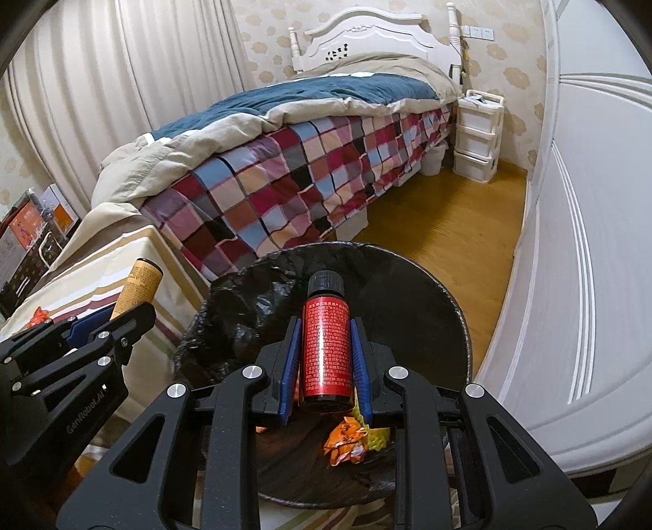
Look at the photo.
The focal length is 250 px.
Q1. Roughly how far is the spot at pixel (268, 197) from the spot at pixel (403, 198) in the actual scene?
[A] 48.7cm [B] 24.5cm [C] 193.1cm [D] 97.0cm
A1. D

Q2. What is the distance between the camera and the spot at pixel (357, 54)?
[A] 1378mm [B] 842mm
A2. A

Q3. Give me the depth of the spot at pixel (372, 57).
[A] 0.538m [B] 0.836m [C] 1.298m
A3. C

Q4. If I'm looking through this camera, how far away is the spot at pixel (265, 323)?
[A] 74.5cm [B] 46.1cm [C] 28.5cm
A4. C

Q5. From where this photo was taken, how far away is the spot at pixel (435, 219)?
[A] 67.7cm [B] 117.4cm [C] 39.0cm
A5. B

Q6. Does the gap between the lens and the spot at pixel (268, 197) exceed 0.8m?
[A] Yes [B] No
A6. B

